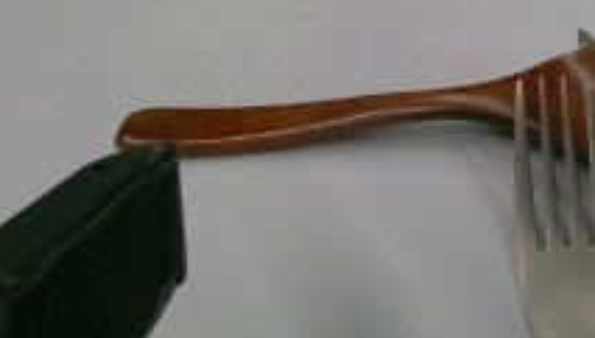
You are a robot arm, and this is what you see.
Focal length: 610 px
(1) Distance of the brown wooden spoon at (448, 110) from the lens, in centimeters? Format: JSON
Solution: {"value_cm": 15.7}
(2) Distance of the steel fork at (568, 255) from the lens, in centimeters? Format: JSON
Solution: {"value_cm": 13.4}
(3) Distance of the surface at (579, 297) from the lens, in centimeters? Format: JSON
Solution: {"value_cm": 12.8}
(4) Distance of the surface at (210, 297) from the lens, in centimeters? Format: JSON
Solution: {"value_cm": 15.8}
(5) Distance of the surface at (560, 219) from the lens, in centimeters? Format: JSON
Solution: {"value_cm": 14.0}
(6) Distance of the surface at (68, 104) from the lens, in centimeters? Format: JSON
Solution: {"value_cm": 21.8}
